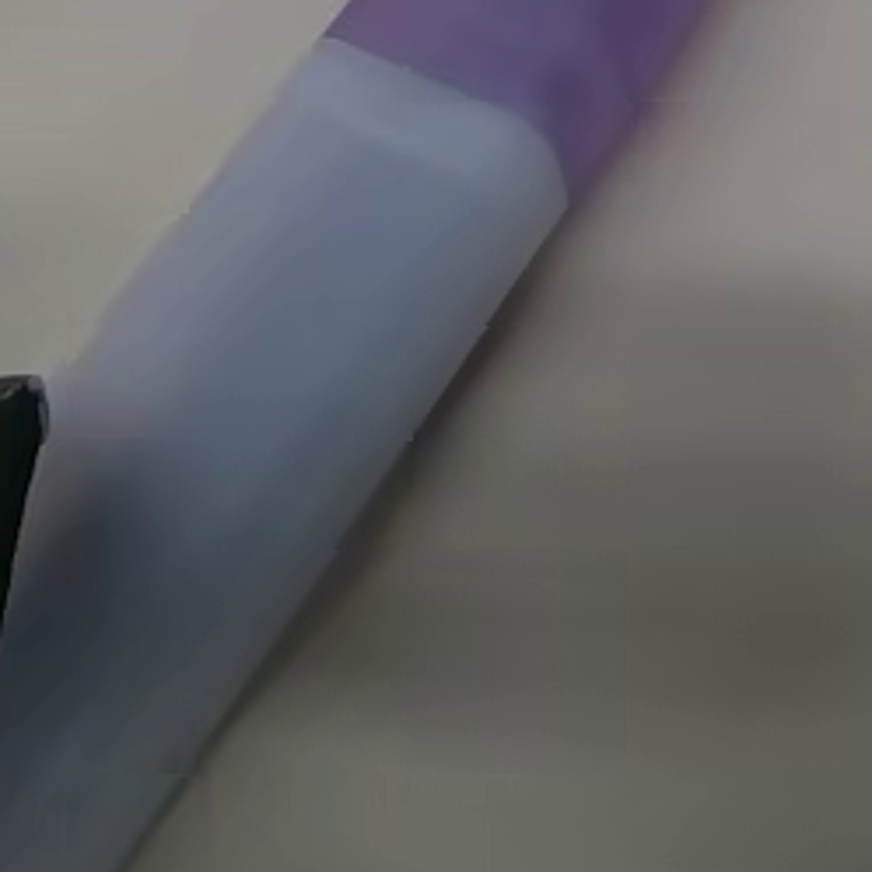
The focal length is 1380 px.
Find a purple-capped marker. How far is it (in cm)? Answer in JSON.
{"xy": [348, 288], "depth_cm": 10.9}
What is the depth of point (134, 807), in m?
0.10
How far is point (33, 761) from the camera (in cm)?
9.8
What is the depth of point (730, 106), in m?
0.14
